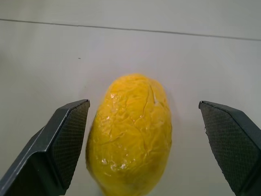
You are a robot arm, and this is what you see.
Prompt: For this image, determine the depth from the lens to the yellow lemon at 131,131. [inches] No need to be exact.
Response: The camera is 3 inches from the yellow lemon at 131,131.

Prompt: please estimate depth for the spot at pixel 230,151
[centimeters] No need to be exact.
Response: Its depth is about 7 centimeters.

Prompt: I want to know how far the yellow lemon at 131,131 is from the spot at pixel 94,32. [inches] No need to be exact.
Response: That's roughly 6 inches.

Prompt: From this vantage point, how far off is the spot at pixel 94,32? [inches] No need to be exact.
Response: 7 inches, roughly.

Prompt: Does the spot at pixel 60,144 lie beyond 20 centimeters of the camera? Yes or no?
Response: no

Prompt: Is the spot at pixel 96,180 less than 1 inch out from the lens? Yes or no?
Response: no

